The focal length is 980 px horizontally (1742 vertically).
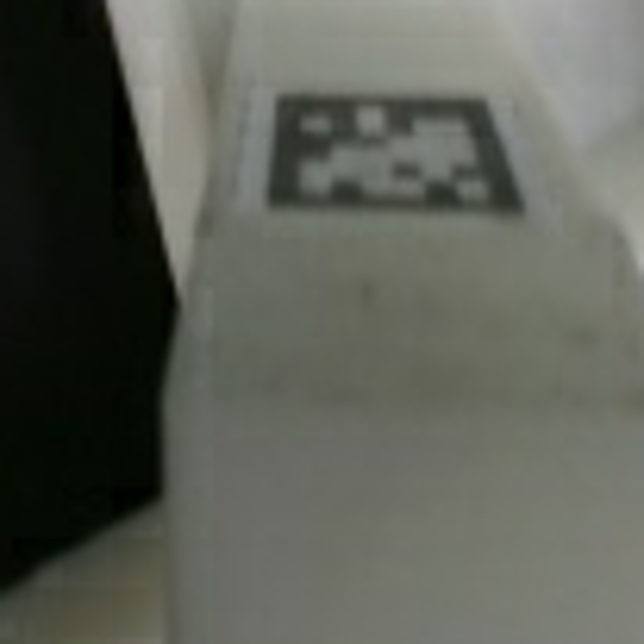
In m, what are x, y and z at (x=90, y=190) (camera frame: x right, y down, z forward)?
(-0.035, -0.011, 0.149)

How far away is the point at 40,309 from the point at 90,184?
0.045 ft

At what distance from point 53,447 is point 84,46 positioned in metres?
0.04

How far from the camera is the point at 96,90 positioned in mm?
146

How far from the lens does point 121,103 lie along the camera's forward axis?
14.7 cm

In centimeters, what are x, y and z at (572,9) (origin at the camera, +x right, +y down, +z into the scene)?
(3.9, -2.7, 15.2)

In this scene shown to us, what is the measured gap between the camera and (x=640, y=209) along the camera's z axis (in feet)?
0.46

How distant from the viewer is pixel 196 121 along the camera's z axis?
12.8 cm

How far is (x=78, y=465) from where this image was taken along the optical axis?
0.16 m

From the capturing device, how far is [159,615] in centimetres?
14.5

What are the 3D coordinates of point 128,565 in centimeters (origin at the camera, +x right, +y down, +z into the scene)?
(-3.0, 2.1, 15.3)

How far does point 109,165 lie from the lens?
0.15 m

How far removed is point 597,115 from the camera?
156mm

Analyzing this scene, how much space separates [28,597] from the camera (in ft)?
0.52
